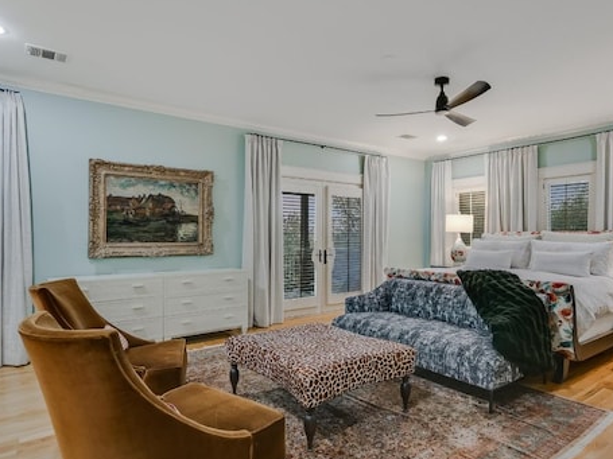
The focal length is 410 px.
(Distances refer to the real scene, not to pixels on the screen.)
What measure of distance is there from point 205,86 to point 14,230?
219cm

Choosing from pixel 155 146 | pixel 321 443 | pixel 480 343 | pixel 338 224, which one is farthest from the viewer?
pixel 338 224

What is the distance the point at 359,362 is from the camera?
2.41m

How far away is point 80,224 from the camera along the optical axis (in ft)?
14.5

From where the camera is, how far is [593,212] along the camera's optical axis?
16.1ft

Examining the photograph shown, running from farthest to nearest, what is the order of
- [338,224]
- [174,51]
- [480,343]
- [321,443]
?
1. [338,224]
2. [174,51]
3. [480,343]
4. [321,443]

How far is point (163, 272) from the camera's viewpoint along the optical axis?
4.65 meters

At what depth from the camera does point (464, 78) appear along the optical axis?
144 inches

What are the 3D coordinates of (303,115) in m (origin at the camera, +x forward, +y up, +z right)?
(4.98, 1.38, -0.01)

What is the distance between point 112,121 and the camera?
15.1ft

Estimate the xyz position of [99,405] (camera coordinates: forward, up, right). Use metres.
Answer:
(1.28, -0.53, -0.62)

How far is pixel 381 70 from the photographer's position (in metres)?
3.56

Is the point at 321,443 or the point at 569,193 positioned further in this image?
the point at 569,193

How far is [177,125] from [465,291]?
3.72 metres

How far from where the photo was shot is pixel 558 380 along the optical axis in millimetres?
3093

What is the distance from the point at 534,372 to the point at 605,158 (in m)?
3.36

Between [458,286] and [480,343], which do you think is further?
[458,286]

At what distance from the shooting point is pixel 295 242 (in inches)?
228

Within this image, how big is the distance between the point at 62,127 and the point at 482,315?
4.37 meters

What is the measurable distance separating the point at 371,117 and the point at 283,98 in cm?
118

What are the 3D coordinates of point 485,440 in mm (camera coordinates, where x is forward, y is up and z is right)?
(2260, -1243, 1055)

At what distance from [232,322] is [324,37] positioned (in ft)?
10.7

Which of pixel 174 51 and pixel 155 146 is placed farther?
pixel 155 146
